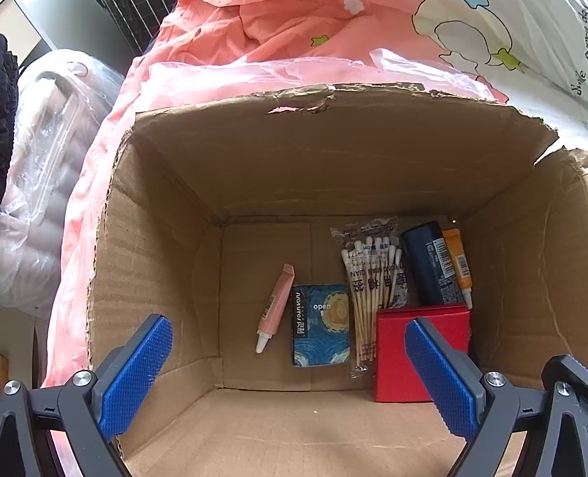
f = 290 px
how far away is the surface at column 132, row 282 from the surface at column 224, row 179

8.7 centimetres

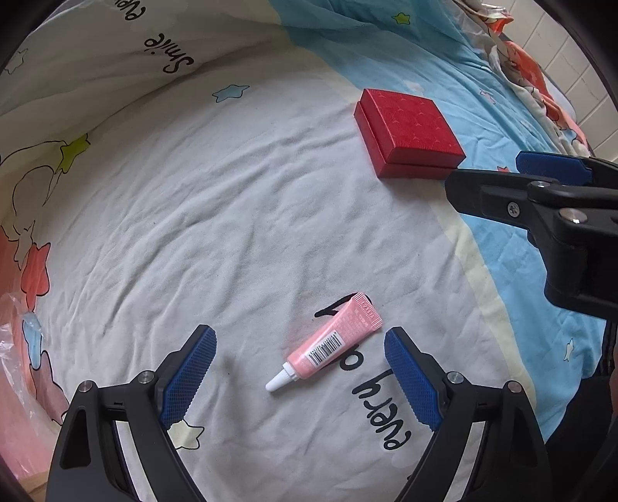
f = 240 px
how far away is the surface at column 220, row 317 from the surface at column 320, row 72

24.7 centimetres

